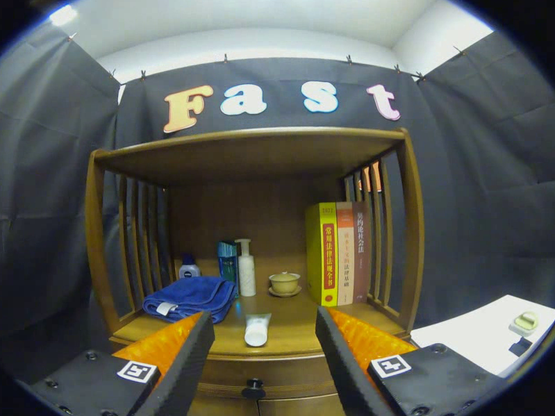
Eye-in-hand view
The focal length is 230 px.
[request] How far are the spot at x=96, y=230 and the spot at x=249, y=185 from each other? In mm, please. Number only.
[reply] 482
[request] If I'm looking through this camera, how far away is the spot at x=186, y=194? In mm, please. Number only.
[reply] 710
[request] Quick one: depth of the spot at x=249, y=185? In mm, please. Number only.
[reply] 721
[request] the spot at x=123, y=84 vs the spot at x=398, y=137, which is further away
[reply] spot at x=123, y=84
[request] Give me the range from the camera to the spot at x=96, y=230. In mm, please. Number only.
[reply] 342
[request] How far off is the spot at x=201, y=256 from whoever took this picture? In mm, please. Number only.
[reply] 695
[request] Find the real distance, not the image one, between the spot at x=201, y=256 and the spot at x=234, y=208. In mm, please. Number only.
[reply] 212
